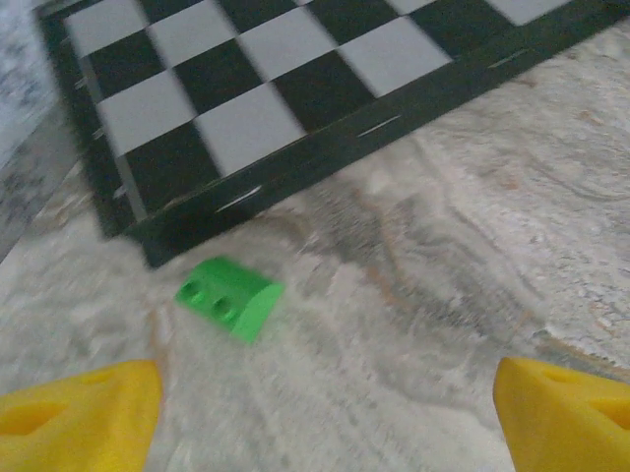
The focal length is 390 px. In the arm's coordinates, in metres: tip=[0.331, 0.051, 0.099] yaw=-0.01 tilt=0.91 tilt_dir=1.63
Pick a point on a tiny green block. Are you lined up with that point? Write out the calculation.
Tiny green block: at (229, 299)
Spot straight below the gripper: (343, 401)
Offset right in the image: about -0.044 m
Offset up in the image: about 0.038 m
Image right, in the arm's axes = (cos(yaw), sin(yaw)) = (cos(-0.01), sin(-0.01)) = (1.000, -0.010)
Image up, in the arm's axes = (-sin(yaw), cos(yaw)) = (0.010, 1.000)
Move = offset right * image right + offset up * image up = -0.044 * (1.000, -0.010) + 0.038 * (0.010, 1.000) = (-0.044, 0.038) m
New position = tip + move = (0.331, 0.051) + (-0.044, 0.038) = (0.287, 0.089) m
Distance to move = sqrt((-0.044)^2 + 0.038^2) = 0.058 m
Lined up (within 0.02 m)? 0.058 >= 0.02, so no
